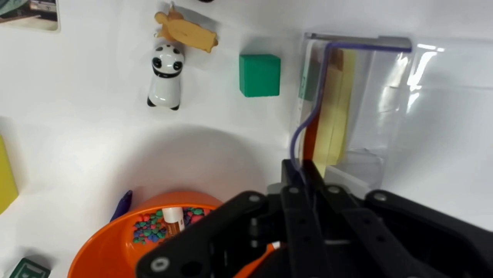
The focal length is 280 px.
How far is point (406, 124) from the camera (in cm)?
30.6
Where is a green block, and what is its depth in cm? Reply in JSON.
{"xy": [259, 66], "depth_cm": 22.5}
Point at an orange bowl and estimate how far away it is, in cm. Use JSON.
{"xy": [108, 256], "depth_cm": 27.6}
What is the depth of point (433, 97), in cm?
29.8
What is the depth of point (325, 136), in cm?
20.3
